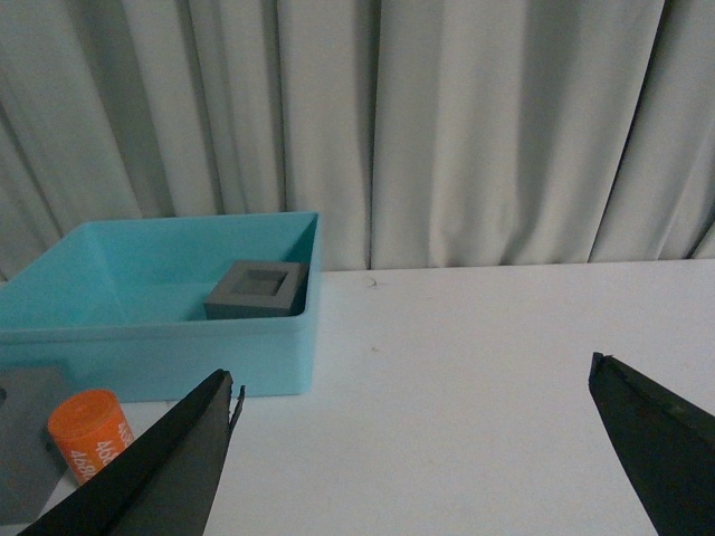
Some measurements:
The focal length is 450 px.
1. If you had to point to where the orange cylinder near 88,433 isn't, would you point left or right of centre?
Right.
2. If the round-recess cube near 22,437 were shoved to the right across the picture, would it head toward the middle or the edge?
The middle.
